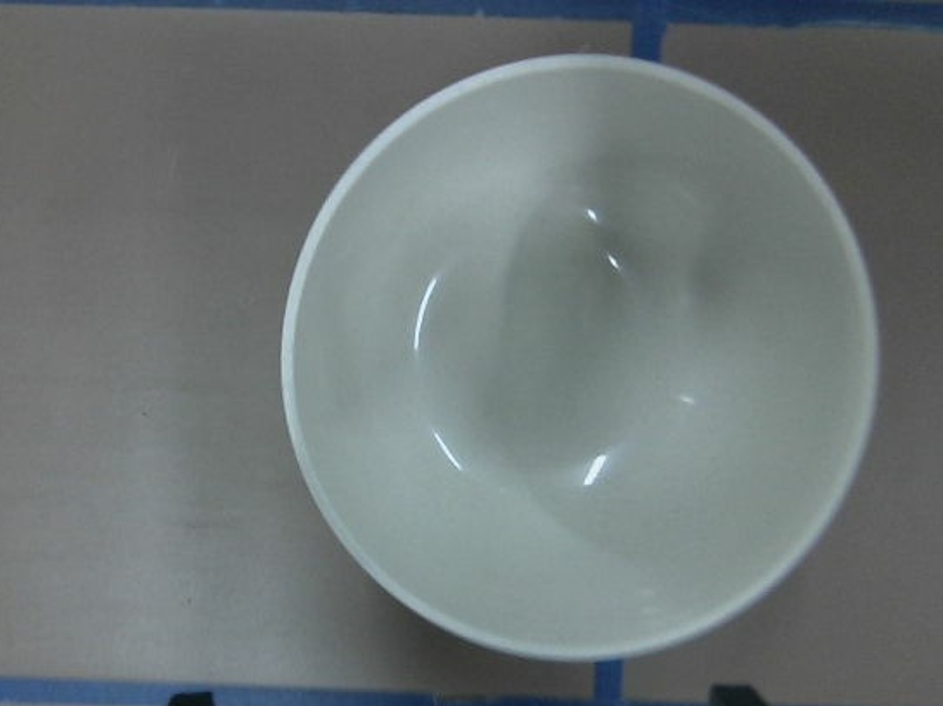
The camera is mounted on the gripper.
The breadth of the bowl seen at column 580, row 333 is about fifteen centimetres.
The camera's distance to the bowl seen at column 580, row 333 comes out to twenty-seven centimetres.
